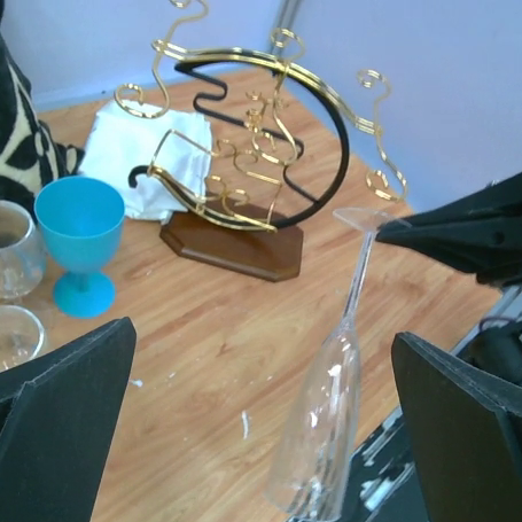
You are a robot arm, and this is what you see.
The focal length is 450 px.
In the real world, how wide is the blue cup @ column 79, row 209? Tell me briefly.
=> The blue cup @ column 79, row 209: about 0.069 m.
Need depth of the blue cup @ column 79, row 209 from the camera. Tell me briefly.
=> Depth: 0.486 m.
